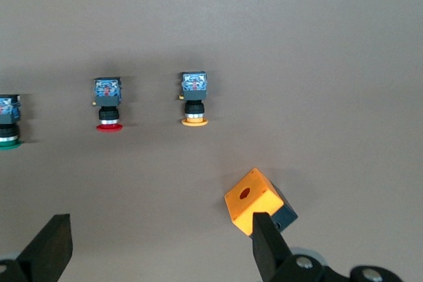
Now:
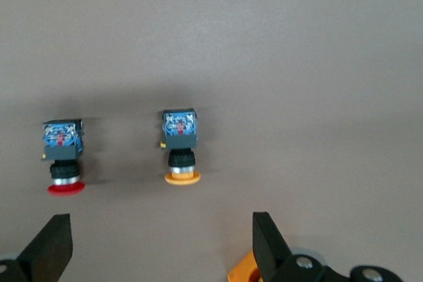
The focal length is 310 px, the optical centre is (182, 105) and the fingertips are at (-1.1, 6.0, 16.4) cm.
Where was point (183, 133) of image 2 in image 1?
[196, 89]
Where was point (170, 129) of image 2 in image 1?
[187, 85]
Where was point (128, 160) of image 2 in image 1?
[154, 108]
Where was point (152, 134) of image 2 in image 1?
[173, 89]
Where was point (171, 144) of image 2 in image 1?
[187, 96]
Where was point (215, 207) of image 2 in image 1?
[218, 145]
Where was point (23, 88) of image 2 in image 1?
[77, 53]
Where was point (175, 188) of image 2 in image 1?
[188, 129]
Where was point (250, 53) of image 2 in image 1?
[248, 31]
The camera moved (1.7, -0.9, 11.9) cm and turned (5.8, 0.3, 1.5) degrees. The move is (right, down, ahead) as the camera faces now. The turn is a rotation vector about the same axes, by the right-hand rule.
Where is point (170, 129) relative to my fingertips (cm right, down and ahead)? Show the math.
Same point in image 1: (187, 85)
Lens distortion: small
Corrected for the turn = (187, 85) rotated by (-5.8, -0.3, -1.5) degrees = (185, 116)
Disparity in x = 185 - 170 = 15 px
Pixels from centre = 185 - 182 = 3 px
Depth = (focal length * move right - pixels from centre * move ahead) / disparity = (310 * 1.7 - 3 * 11.9) / 15 = (527 - 35.7) / 15 = 491.3 / 15 = 32.8 cm
Right of the camera = (x - centre x) * depth / focal length = (170 - 182) * 32.8 / 310 = -1.3 cm
Down from the camera = (y - centre y) * depth / focal length = (129 - 105) * 32.8 / 310 = 2.5 cm
Offset = (right, down, depth) - fingertips = (-1.3, 2.5, 32.8) - (-1.1, 6.0, 16.4) = (-0.2, -3.5, 16.4) cm
Is that point where the fingertips would close? no
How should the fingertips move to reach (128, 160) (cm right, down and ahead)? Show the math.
Same point in image 1: (154, 108)
Lens distortion: small
Corrected for the turn = (154, 108) rotated by (-5.8, -0.3, -1.5) degrees = (153, 140)
Disparity in x = 153 - 128 = 25 px
Pixels from centre = 153 - 182 = -29 px
Depth = (focal length * move right - pixels from centre * move ahead) / disparity = (310 * 1.7 - (-29) * 11.9) / 25 = (527 - (-345.1)) / 25 = 872.1 / 25 = 34.9 cm
Right of the camera = (x - centre x) * depth / focal length = (128 - 182) * 34.9 / 310 = -6.1 cm
Down from the camera = (y - centre y) * depth / focal length = (160 - 105) * 34.9 / 310 = 6.2 cm
Offset = (right, down, depth) - fingertips = (-6.1, 6.2, 34.9) - (-1.1, 6.0, 16.4) = (-5.0, 0.2, 18.5) cm
Is that point where the fingertips would close? no
